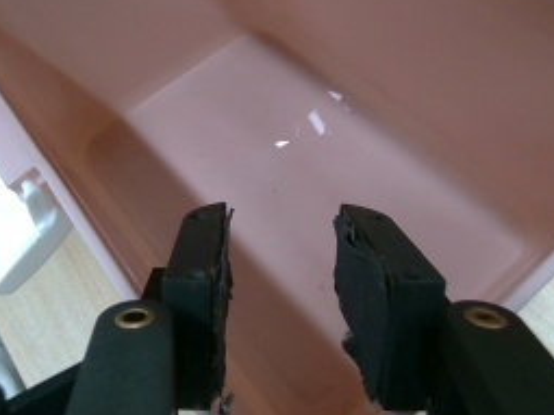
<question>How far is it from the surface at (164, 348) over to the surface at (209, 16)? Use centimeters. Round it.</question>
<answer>~25 centimeters</answer>
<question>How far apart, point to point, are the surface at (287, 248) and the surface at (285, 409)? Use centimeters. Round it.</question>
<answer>~7 centimeters</answer>
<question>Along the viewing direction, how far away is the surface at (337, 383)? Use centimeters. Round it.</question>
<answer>~20 centimeters</answer>
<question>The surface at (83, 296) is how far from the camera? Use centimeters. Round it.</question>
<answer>~23 centimeters</answer>
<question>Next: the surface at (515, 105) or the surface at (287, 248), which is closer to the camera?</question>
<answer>The surface at (515, 105)</answer>
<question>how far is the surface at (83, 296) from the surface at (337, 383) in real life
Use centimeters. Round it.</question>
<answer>~13 centimeters</answer>
